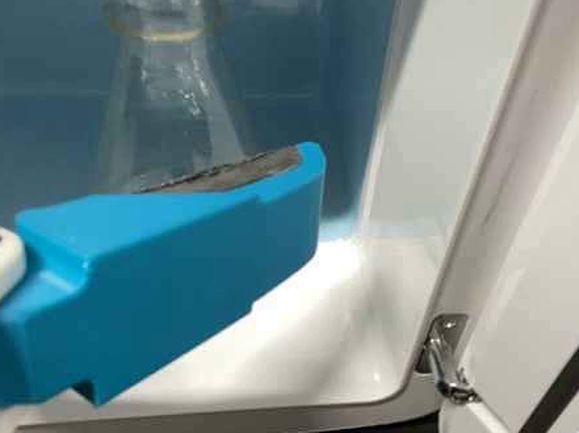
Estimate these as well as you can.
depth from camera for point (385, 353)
approx. 8.6 inches
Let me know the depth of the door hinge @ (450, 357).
approx. 7.3 inches
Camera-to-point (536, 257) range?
approx. 5.6 inches
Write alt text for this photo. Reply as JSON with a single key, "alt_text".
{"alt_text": "A bright blue gripper finger with a worn grey pad in front of a clear glass vessel inside a white-framed cabinet with its door open."}
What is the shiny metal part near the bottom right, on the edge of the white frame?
It looks like a metal hinge for the door.
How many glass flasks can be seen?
One flask
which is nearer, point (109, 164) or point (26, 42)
point (109, 164)
